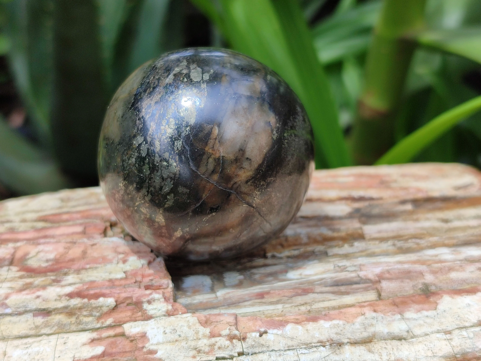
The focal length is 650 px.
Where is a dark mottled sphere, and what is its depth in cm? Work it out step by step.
Location: (205, 154)
Edge pixels: (98, 165), (312, 142)
Size in the image = √((312 − 98)² + (165 − 142)²) = 215 px
Physical size ≈ 5.5 cm
Depth = focal length × physical size / size in the image = 650 × 5.5 / 215 = 16.6 cm
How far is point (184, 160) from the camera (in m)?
0.161
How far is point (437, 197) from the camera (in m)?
0.225
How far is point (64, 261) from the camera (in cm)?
18.8
